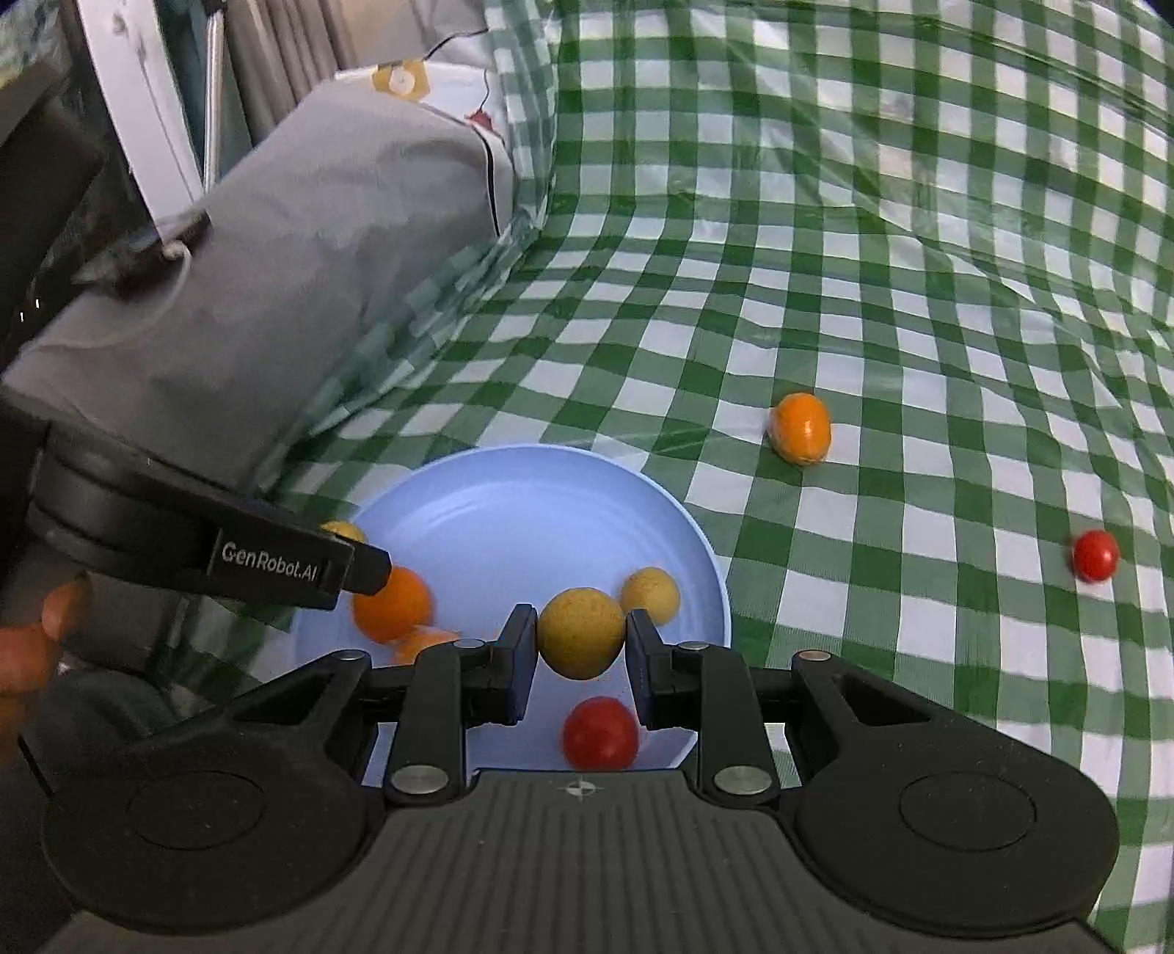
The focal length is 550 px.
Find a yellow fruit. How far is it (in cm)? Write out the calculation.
Pixel: (580, 624)
Endpoints: (580, 588), (580, 679)
Size in pixels = 679 - 588 = 91 px
Physical size ≈ 2.3 cm
Distance = focal length × physical size / size in pixels = 550 × 2.3 / 91 = 13.9 cm
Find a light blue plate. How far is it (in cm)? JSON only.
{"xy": [499, 528], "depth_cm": 28.1}
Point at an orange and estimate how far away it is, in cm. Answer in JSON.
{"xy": [401, 607], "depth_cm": 23.2}
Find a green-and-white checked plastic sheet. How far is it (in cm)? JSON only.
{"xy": [907, 210], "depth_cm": 39.6}
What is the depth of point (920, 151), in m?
0.368
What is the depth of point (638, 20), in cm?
38.8
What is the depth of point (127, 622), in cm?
22.6
